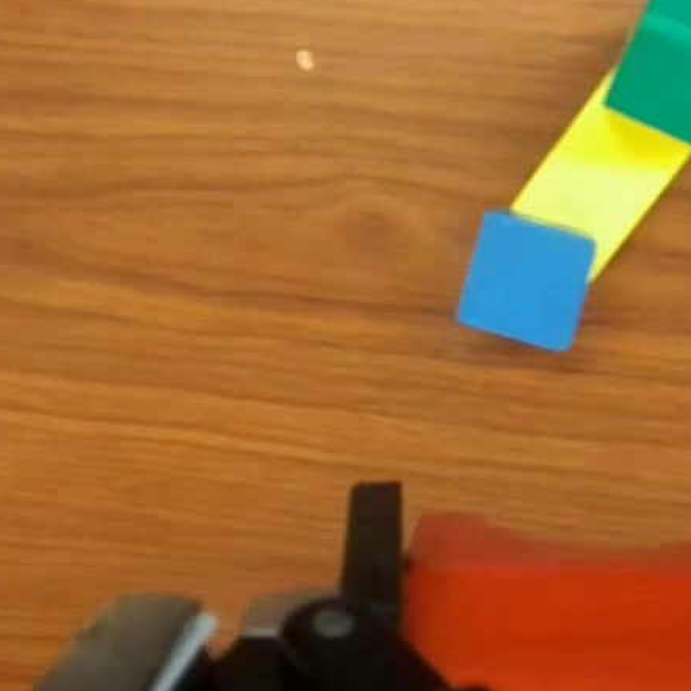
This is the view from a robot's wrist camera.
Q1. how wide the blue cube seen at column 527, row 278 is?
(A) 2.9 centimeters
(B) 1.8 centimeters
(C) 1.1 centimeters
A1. A

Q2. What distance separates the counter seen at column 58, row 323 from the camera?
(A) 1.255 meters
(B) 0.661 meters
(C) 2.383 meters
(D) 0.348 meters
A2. D

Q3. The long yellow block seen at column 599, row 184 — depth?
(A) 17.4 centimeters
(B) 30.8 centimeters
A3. B

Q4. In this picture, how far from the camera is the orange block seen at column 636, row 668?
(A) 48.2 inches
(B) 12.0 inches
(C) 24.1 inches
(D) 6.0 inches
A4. D

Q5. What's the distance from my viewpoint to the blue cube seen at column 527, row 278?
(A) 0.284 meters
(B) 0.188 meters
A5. A

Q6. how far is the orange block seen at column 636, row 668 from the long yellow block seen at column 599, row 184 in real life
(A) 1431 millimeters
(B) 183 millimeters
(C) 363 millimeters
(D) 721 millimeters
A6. B

